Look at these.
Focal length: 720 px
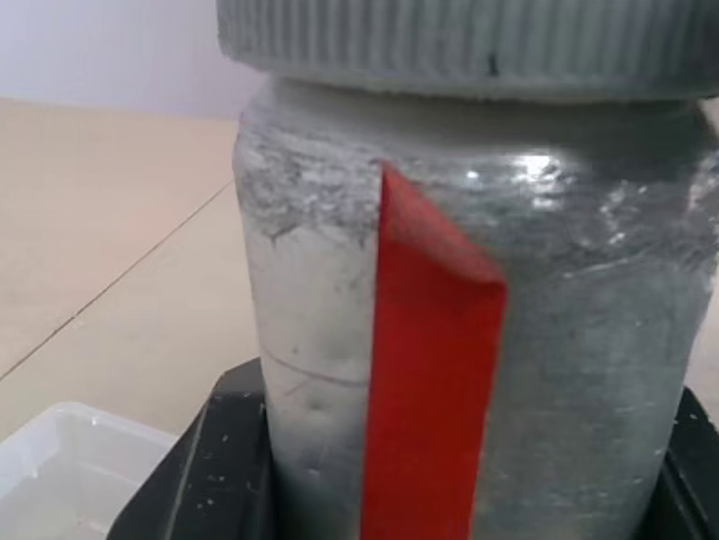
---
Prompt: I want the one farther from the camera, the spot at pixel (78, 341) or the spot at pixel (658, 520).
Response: the spot at pixel (78, 341)

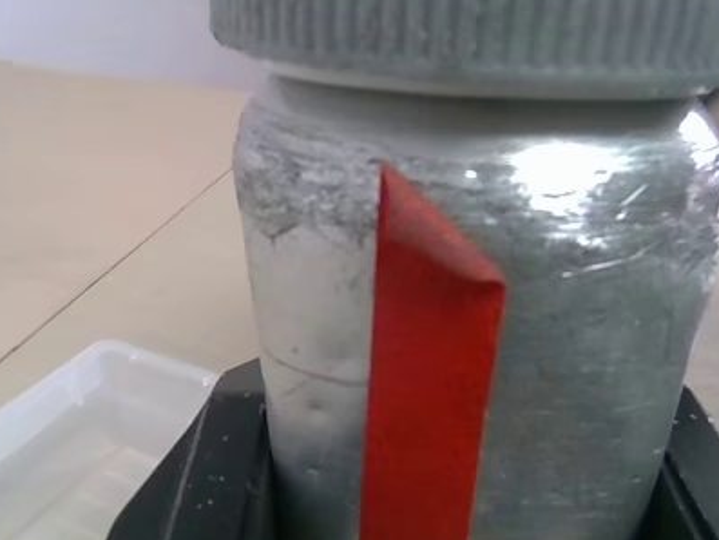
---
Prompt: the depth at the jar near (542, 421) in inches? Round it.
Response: 2 inches

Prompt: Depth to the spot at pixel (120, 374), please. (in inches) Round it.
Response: 11 inches

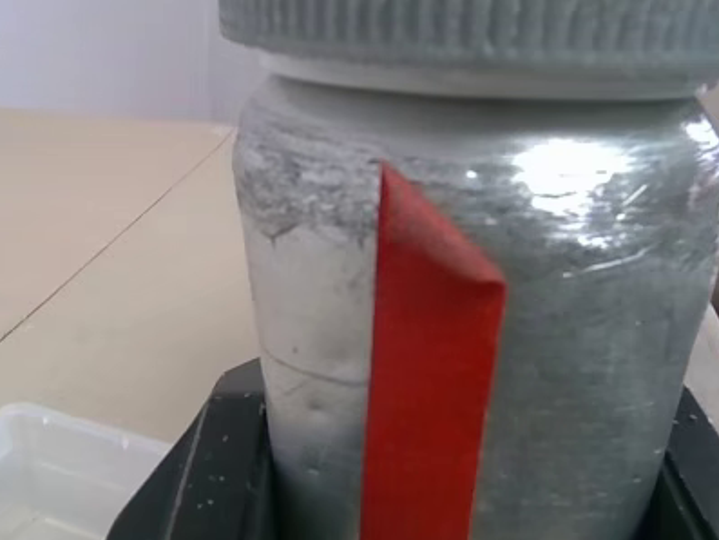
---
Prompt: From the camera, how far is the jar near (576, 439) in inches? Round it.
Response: 2 inches

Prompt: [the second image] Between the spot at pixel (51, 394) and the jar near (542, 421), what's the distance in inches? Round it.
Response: 10 inches

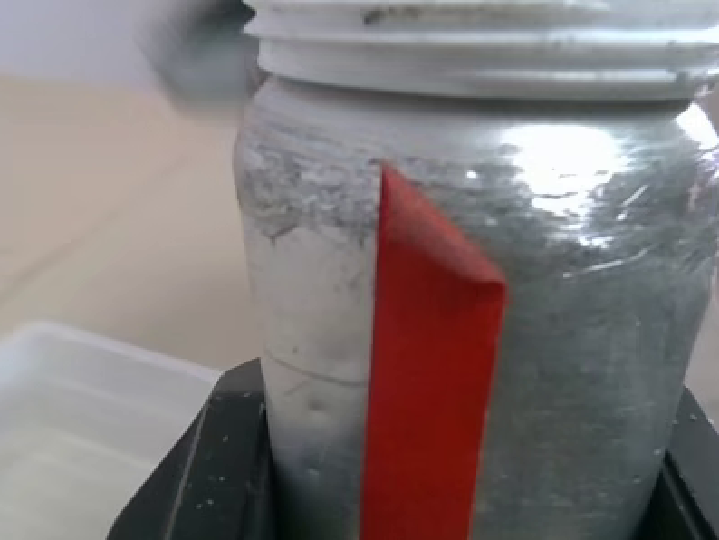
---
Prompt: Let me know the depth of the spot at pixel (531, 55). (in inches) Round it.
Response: 2 inches

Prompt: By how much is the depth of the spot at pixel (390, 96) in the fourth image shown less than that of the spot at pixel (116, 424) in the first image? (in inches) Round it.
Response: 7 inches

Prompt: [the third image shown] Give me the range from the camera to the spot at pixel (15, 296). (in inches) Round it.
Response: 16 inches

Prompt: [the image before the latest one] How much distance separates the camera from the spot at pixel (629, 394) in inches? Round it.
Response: 2 inches

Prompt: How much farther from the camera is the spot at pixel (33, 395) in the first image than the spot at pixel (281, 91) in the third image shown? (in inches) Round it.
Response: 10 inches

